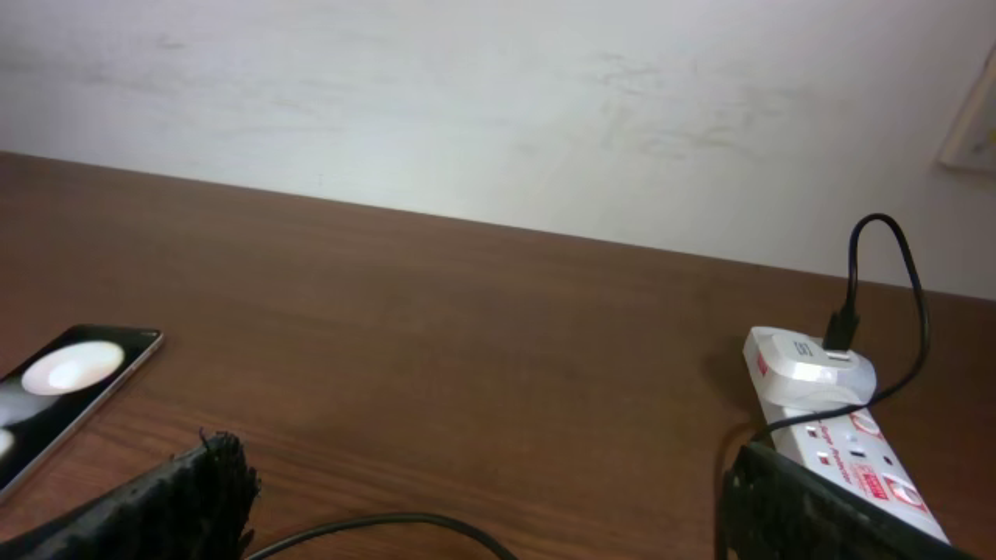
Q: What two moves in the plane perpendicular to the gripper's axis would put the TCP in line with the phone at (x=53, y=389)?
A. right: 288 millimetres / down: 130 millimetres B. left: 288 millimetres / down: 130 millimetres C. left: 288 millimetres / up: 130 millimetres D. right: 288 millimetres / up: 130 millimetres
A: B
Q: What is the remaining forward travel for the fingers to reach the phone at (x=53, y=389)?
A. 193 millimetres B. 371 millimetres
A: A
